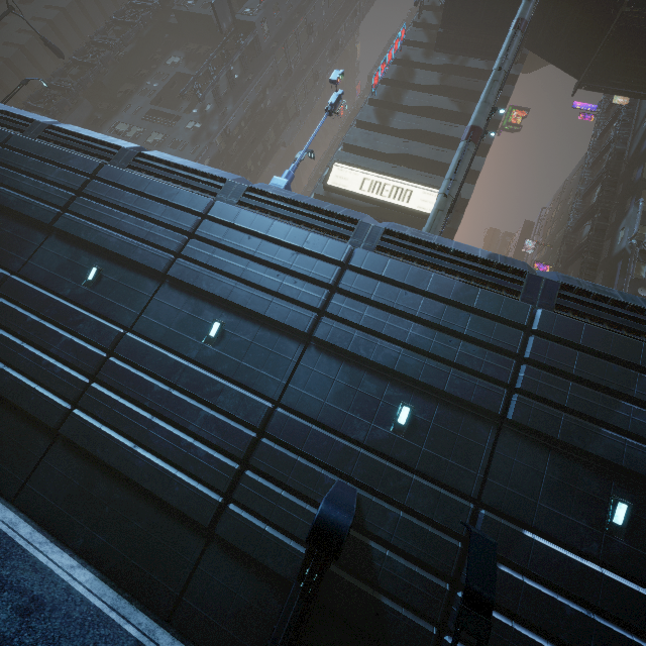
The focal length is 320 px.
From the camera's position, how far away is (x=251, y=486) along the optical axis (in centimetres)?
888

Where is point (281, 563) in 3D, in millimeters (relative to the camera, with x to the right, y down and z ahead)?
(-1059, 6085, 8164)

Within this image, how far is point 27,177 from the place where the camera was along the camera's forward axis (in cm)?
1453

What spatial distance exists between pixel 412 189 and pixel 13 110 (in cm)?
2511

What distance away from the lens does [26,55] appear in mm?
47625

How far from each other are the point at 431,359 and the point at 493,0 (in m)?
33.1

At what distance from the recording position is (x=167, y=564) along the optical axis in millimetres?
8625

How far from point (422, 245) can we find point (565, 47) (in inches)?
1096

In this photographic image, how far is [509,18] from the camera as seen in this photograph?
26.4 metres

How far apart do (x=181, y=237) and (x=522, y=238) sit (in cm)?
5066

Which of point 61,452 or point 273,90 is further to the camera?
point 273,90

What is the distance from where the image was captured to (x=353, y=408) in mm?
9523

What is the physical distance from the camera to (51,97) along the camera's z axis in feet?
119

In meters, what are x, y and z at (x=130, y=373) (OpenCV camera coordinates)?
(-6.25, 1.66, 10.49)

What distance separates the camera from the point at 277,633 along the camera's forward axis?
293 inches

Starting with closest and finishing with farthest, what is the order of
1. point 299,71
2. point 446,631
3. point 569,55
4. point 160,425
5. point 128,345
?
point 446,631, point 160,425, point 128,345, point 569,55, point 299,71

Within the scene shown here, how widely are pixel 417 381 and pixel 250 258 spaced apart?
7.12 meters

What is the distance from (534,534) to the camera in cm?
814

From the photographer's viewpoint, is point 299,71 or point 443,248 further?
point 299,71

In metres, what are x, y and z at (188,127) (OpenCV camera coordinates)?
(-15.04, -21.81, 36.06)

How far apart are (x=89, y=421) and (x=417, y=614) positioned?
34.6 ft

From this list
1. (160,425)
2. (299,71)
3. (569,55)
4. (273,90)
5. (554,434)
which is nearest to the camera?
(554,434)
